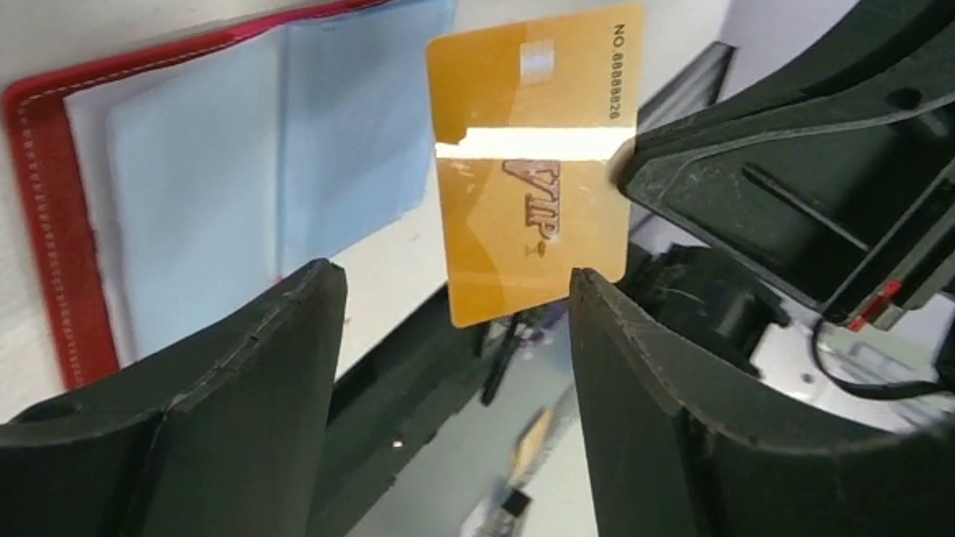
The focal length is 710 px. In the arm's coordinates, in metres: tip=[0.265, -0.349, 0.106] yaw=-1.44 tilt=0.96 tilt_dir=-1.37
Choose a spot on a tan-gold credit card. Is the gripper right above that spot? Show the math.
Tan-gold credit card: pixel (530, 81)
Going straight down, the gripper lands at: (169, 109)
Error right in the image: about 0.046 m
Error up in the image: about 0.017 m
Image right, in the arm's axes = (cos(yaw), sin(yaw)) = (cos(-1.44), sin(-1.44)) = (0.130, -0.991)
Image up, in the arm's axes = (-sin(yaw), cos(yaw)) = (0.991, 0.130)
Move = error right * image right + error up * image up = 0.046 * (0.130, -0.991) + 0.017 * (0.991, 0.130) = (0.023, -0.043) m
Target = tip + move = (0.265, -0.349) + (0.023, -0.043) = (0.288, -0.392) m
Distance to move = sqrt(0.023^2 + (-0.043)^2) = 0.049 m
Lined up (within 0.02 m)? 0.049 >= 0.02, so no
